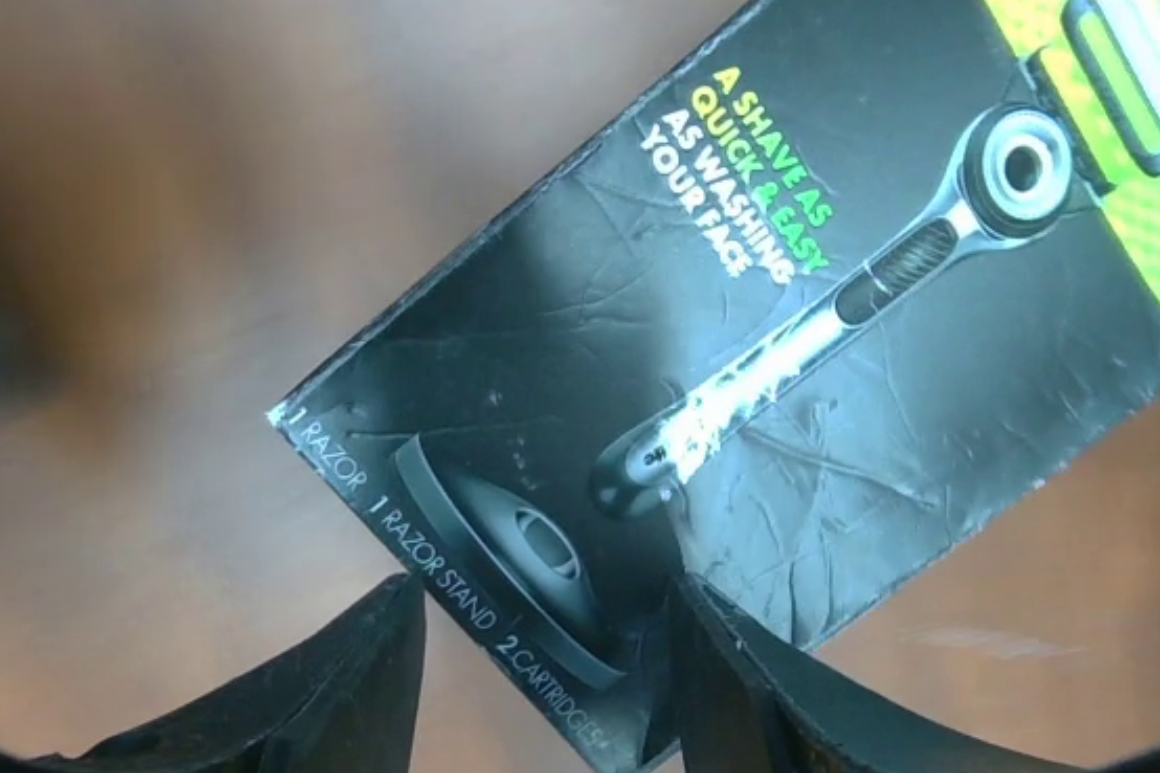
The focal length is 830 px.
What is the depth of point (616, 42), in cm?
17.3
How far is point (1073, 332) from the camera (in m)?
0.14
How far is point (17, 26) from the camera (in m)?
0.17
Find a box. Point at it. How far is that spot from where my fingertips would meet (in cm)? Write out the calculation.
Where the fingertips would meet: pixel (545, 588), depth ≈ 14.9 cm
Box: pixel (874, 264), depth ≈ 13.3 cm
Forward = object depth - fingertip depth = 13.3 - 14.9 = -1.6 cm
Right of the fingertips ≈ 5.4 cm
Down from the fingertips ≈ -5.4 cm
Distance = sqrt(forward^2 + right^2 + down^2) = sqrt((-1.6)^2 + 5.4^2 + (-5.4)^2) = 7.8 cm
